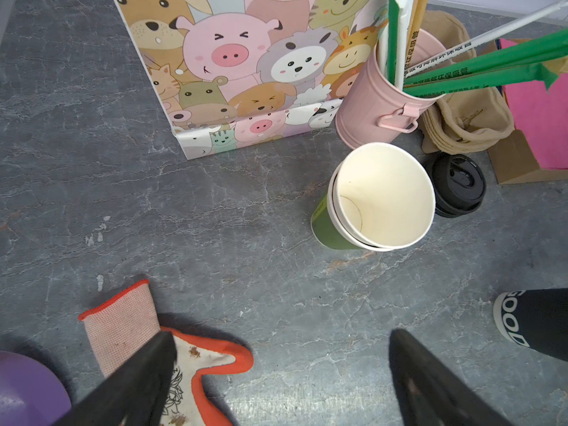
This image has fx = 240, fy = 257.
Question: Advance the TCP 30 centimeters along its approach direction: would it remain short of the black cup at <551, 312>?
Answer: No

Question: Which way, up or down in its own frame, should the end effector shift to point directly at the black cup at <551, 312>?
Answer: Down.

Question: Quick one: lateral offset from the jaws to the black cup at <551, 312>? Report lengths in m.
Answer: 0.298 meters to the right.

